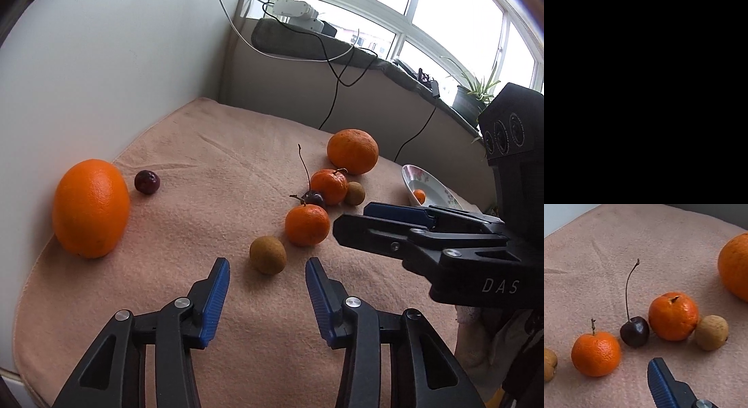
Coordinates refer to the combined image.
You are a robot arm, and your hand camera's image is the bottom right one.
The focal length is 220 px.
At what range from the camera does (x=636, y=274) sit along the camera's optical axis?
0.23 meters

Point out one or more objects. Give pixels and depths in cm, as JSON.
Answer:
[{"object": "stemmed cherry", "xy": [634, 331], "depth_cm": 17.1}]

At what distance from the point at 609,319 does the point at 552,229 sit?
0.20 meters

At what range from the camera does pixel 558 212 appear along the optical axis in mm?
293

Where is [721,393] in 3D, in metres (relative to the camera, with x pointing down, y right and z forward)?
(0.063, 0.058, 0.147)

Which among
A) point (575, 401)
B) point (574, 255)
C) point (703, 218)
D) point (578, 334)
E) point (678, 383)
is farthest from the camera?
point (703, 218)

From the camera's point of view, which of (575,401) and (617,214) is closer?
(575,401)

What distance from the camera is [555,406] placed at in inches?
5.78

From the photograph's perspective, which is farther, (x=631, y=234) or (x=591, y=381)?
(x=631, y=234)

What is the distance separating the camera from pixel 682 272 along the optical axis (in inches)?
9.00

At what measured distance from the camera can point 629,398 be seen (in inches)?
5.91

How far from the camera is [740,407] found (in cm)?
13.8

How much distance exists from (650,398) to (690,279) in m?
0.12

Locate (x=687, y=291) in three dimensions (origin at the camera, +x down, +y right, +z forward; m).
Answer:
(-0.014, 0.042, 0.214)

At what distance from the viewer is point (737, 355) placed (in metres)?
0.17

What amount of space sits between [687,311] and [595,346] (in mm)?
72

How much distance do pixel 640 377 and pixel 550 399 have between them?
0.240ft

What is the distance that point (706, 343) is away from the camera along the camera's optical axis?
163 mm
